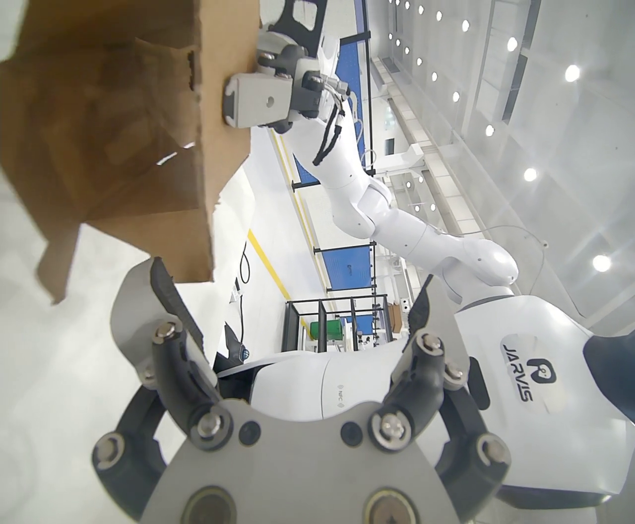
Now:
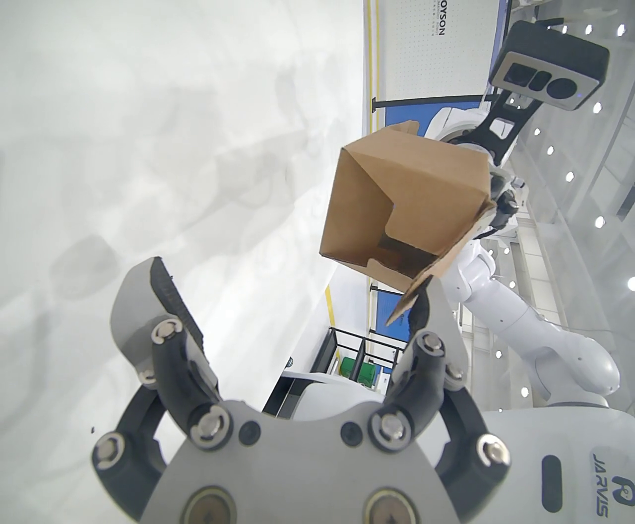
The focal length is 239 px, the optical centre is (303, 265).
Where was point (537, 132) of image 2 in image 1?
[419, 62]
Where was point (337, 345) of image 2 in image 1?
[299, 315]
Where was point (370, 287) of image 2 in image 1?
[313, 250]
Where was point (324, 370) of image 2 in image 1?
[295, 343]
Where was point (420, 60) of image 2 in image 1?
hidden
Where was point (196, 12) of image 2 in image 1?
out of view
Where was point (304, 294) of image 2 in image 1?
[204, 289]
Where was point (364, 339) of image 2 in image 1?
[323, 300]
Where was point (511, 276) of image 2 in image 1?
[430, 200]
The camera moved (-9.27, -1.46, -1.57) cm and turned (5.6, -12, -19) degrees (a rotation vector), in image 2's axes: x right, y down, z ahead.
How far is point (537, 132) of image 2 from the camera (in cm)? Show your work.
Same point in image 1: (419, 62)
Lens distortion: too large to triangulate
Depth ≈ 473.5 cm
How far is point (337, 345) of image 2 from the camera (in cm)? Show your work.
Same point in image 1: (299, 315)
Lens distortion: small
Corrected for the turn = (299, 315) rotated by (-5.6, 12, 19) degrees = (328, 345)
Disparity in x = 328 − 337 = -9 px, too small to triangulate
Depth ≈ 272.4 cm
